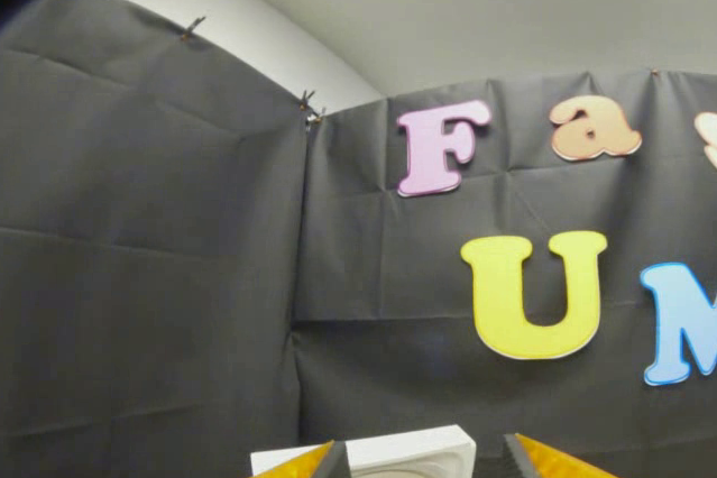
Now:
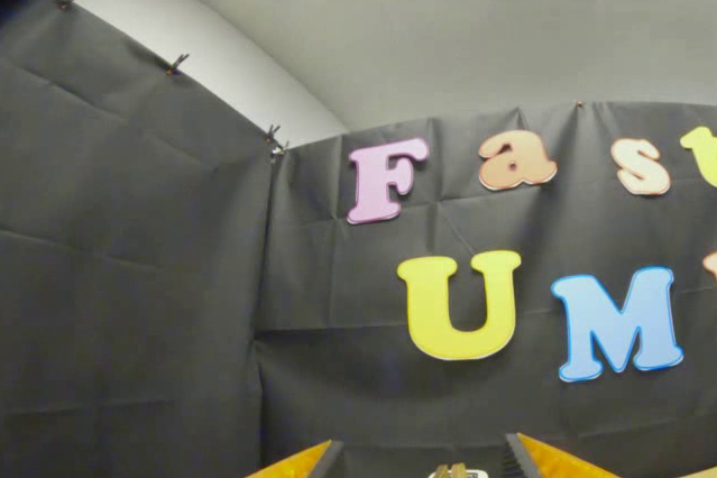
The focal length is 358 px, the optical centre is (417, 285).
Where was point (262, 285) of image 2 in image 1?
[299, 268]
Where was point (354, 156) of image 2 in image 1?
[403, 120]
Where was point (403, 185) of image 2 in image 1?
[463, 153]
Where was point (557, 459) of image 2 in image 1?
on the gripper
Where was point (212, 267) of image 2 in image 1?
[241, 249]
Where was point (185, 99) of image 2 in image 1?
[203, 63]
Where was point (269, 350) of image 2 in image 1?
[308, 344]
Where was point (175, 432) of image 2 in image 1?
[201, 441]
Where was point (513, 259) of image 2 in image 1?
[598, 241]
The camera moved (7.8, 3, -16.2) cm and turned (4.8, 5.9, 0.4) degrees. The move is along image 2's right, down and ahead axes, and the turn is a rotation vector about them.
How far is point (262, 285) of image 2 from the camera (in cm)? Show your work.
In image 1: (299, 268)
Lens distortion: too large to triangulate
Depth ≈ 122.1 cm
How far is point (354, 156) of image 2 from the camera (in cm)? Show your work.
In image 1: (403, 120)
Lens distortion: too large to triangulate
Depth ≈ 131.0 cm
